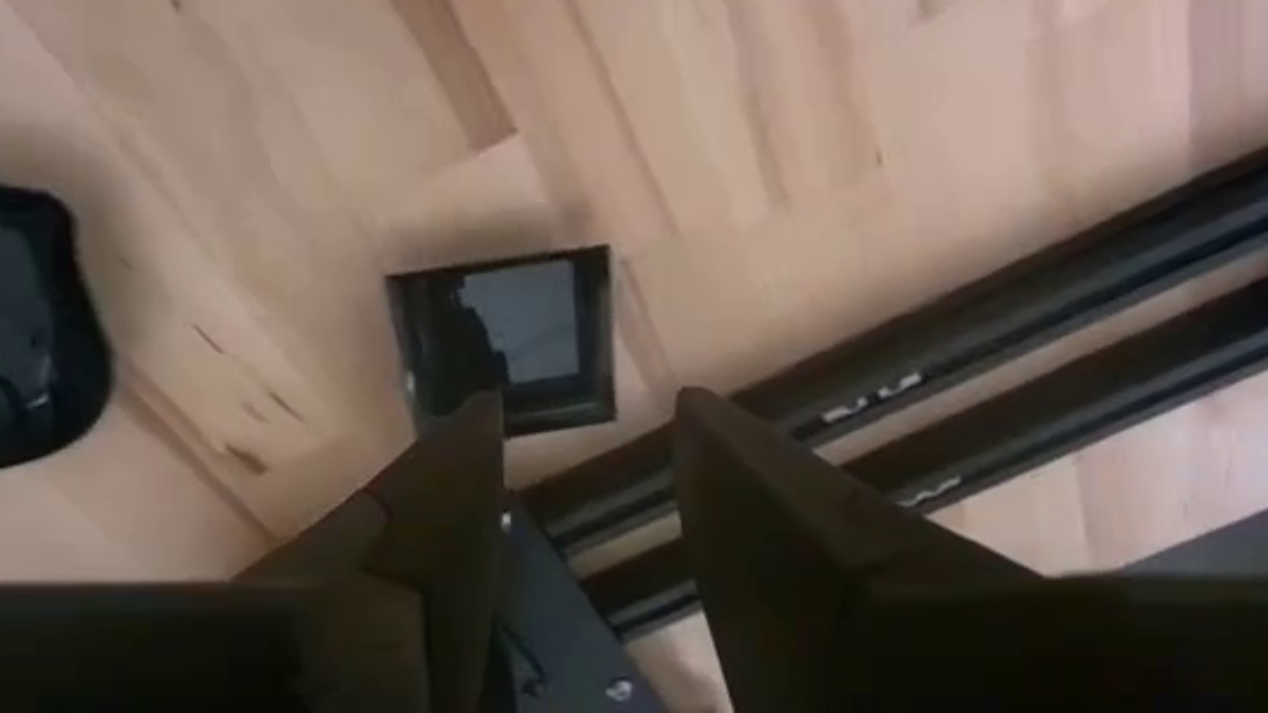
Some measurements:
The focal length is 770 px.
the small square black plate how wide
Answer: 60 millimeters
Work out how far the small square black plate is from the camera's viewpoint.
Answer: The depth is 221 millimeters.
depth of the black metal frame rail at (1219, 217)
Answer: That's 233 millimeters.
